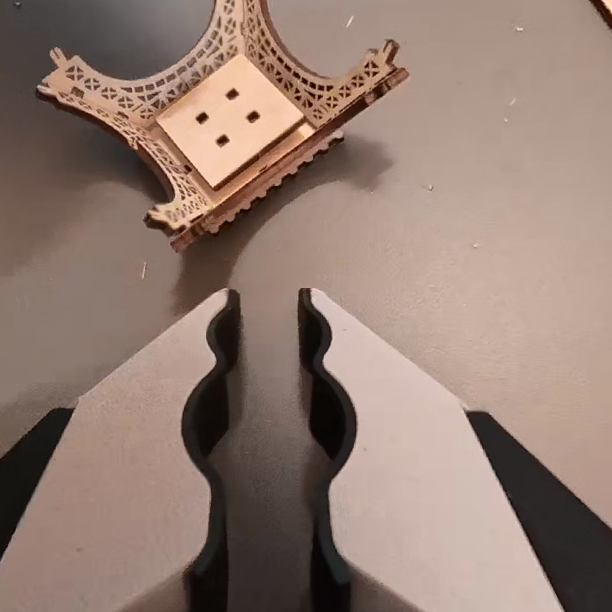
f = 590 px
I'd like the distance from the camera to the point at <296, 34>.
19.1 cm
Let me know the depth of the point at <81, 137>.
19.2 cm
Is it the point at <190, 572> or the point at <462, 450> that's closer to the camera?
the point at <190, 572>
Tell me the distance from the viewpoint to the point at <18, 534>.
6.9 cm
